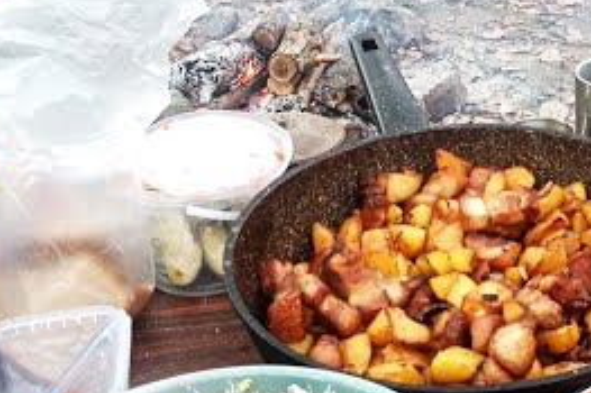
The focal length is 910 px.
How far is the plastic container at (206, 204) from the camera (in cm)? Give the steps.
Edge pixels: (211, 109), (211, 295)
Physical size ≈ 13.5 cm
Size in the image = 295 - 109 = 186 px
Depth = focal length · physical size / size in the image = 910 · 13.5 / 186 = 66.0 cm
